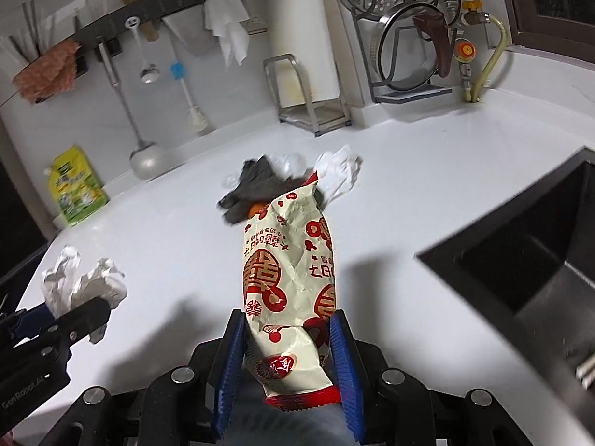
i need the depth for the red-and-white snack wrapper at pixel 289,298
12.7 centimetres
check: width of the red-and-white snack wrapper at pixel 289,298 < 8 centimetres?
yes
